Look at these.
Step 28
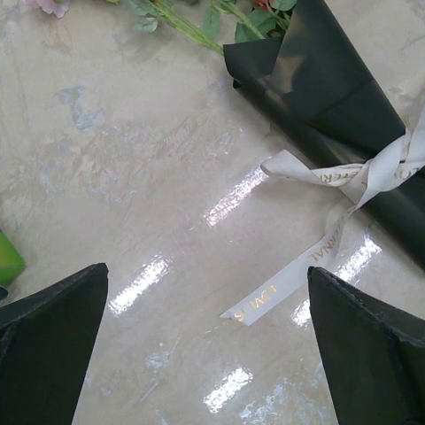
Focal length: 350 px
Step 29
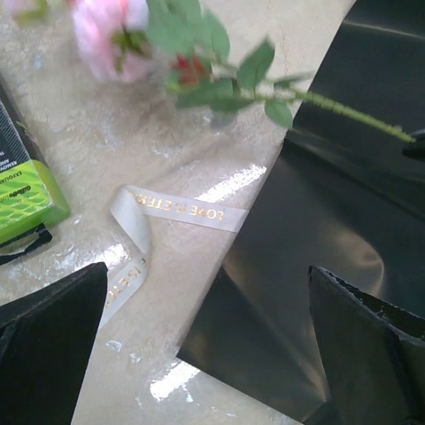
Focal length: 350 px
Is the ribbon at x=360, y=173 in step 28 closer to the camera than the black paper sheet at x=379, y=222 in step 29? yes
